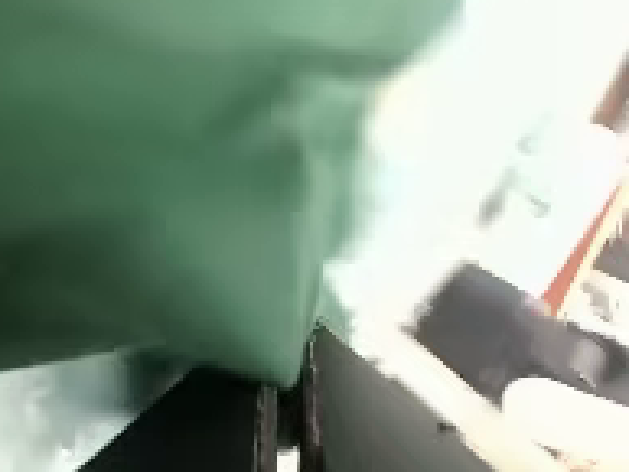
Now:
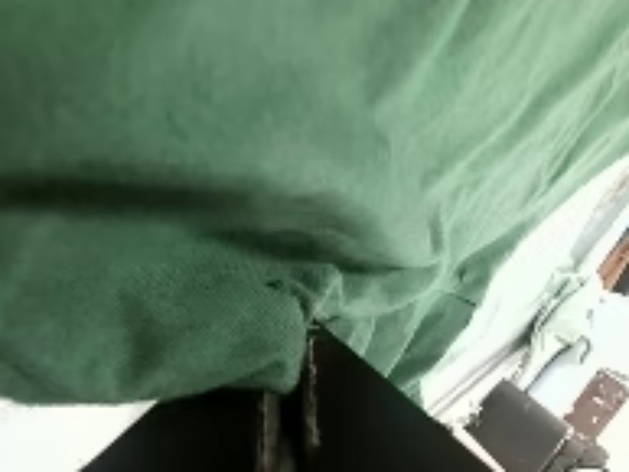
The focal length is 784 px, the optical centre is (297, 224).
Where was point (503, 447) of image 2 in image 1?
[456, 340]
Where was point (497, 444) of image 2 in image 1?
[449, 338]
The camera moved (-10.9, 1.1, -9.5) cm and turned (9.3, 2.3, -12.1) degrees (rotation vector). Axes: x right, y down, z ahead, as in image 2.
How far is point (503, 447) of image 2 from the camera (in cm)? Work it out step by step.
Same point in image 1: (456, 340)
Lens distortion: small
Corrected for the turn = (456, 340) rotated by (-9.3, -2.3, 12.1) degrees = (387, 501)
Shift in x = 387 - 503 = -116 px
Pixels from centre = 387 - 297 = 90 px
Depth = (focal length · move right - pixels from centre · move ahead) / shift = (784 · (-10.9) - 90 · (-9.5)) / (-116) = (-8545.6 - (-855)) / (-116) = -7690.6 / (-116) = 66.3 cm
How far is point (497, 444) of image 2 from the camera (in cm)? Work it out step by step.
Same point in image 1: (449, 338)
Lens distortion: small
Corrected for the turn = (449, 338) rotated by (-9.3, -2.3, 12.1) degrees = (380, 498)
Shift in x = 380 - 497 = -117 px
Pixels from centre = 380 - 297 = 83 px
Depth = (focal length · move right - pixels from centre · move ahead) / shift = (784 · (-10.9) - 83 · (-9.5)) / (-117) = (-8545.6 - (-788.5)) / (-117) = -7757.1 / (-117) = 66.3 cm
